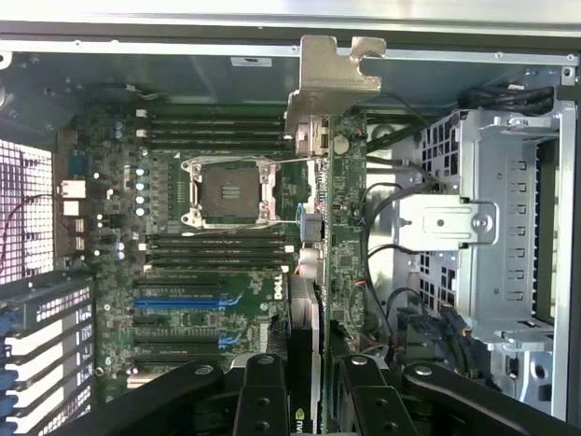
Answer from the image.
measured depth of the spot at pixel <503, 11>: 40 centimeters
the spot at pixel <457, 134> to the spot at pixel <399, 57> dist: 11 centimeters
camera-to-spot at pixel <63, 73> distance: 29 centimeters
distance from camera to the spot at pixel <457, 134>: 32 centimeters
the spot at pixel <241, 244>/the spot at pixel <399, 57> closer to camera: The spot at pixel <399, 57>
